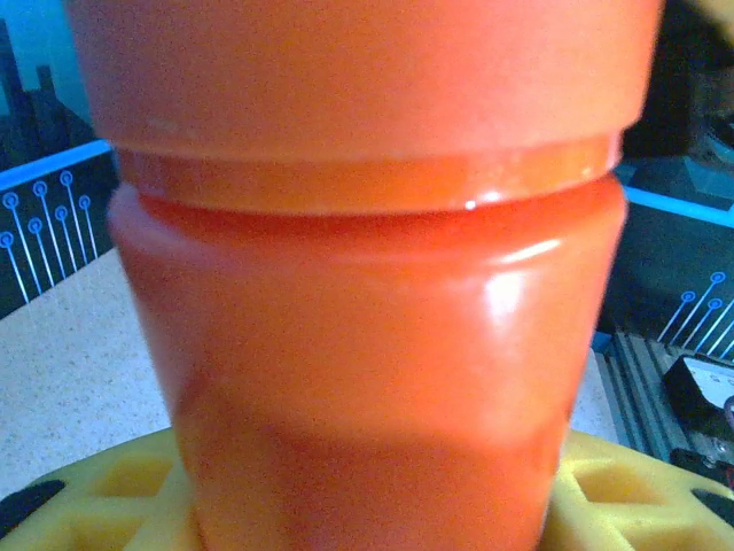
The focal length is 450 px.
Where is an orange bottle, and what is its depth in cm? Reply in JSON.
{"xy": [365, 241], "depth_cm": 4.2}
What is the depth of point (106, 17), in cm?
3.9
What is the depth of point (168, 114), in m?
0.041
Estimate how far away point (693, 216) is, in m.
0.572
